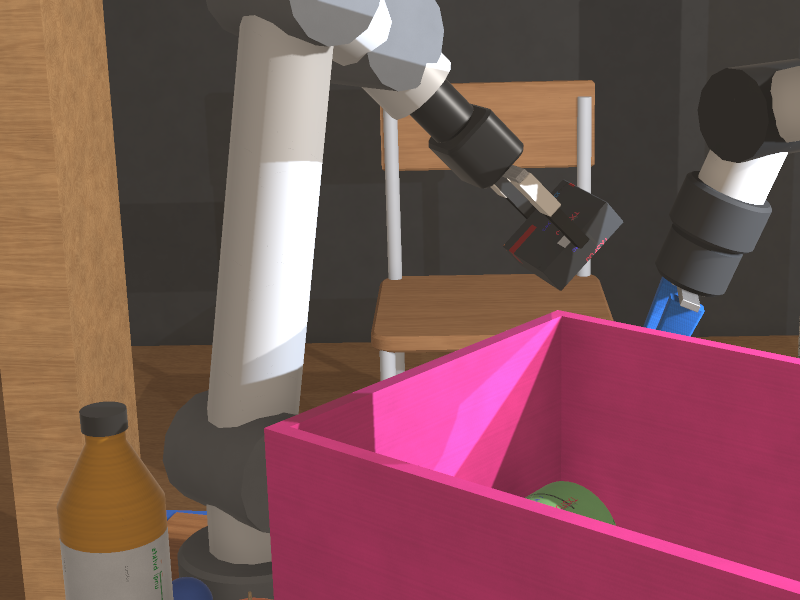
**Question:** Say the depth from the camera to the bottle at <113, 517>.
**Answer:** 36.6 inches

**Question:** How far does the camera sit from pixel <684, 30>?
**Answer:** 150.8 inches

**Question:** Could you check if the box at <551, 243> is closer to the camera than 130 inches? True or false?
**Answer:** True

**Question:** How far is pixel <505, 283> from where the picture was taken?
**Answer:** 115.3 inches

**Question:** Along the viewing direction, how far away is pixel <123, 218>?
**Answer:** 158.5 inches

